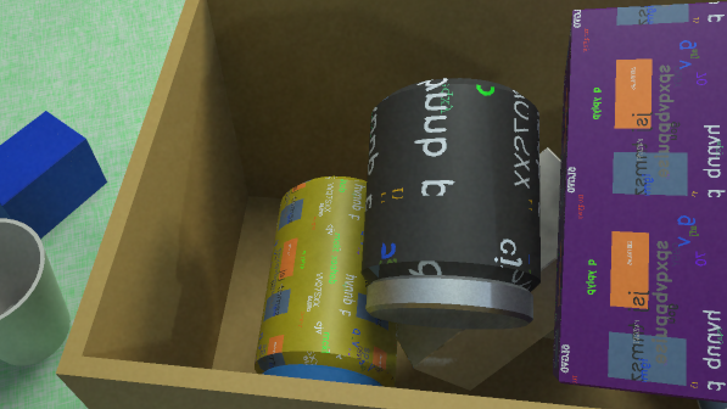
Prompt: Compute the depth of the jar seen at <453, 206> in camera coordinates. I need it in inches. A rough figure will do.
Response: About 12 inches.

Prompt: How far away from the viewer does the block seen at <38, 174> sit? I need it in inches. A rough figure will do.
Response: About 21 inches.

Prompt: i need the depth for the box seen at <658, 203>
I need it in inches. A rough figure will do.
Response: About 11 inches.

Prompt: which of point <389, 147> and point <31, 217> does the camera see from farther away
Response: Point <31, 217>.

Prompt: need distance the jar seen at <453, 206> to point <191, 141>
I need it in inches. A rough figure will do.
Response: About 7 inches.

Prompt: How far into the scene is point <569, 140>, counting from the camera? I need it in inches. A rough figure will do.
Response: About 12 inches.

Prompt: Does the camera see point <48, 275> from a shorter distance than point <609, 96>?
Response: No.

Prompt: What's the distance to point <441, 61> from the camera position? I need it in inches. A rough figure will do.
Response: About 18 inches.

